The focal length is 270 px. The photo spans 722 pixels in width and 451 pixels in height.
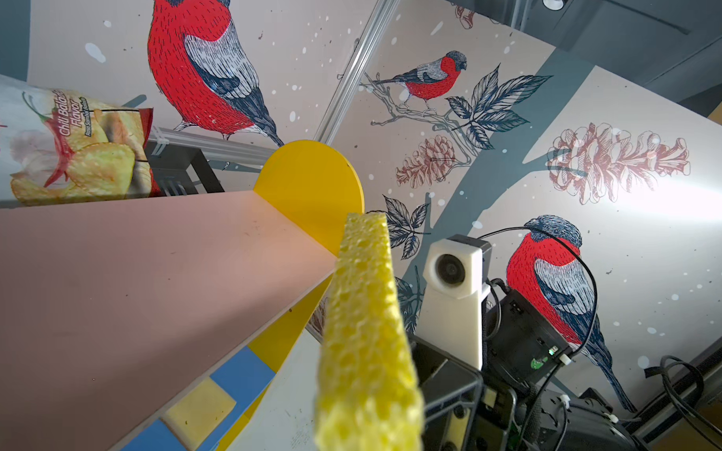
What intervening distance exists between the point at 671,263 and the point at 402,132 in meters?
0.642

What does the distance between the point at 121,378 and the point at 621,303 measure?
84.1 centimetres

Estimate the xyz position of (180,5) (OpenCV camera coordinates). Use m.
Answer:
(-0.270, -0.307, 0.389)

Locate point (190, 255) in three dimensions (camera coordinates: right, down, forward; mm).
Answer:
(-172, 28, 273)

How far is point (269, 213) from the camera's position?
1.434ft

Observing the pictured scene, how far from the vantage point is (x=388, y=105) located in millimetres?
734

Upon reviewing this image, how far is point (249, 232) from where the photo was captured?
1.196 ft

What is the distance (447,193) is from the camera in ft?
2.279

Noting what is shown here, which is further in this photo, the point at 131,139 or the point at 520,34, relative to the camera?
the point at 520,34

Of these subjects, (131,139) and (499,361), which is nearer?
(499,361)

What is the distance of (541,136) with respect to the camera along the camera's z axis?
1.954 ft

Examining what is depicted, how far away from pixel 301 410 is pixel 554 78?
909 mm

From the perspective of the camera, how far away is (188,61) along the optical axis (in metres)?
0.440

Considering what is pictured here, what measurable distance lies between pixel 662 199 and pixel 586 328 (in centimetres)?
30.2

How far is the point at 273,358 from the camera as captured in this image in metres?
0.509

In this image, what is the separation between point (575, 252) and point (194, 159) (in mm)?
817

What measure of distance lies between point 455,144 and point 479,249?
0.563 meters

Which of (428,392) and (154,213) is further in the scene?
(154,213)

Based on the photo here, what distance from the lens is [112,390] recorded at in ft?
0.517

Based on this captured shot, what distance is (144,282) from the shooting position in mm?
219

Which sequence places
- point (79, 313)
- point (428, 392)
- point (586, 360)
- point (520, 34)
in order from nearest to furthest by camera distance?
point (428, 392)
point (79, 313)
point (520, 34)
point (586, 360)

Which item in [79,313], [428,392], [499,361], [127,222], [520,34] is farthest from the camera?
[520,34]

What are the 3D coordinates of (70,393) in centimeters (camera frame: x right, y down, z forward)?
(-15.6, 8.5, 14.8)
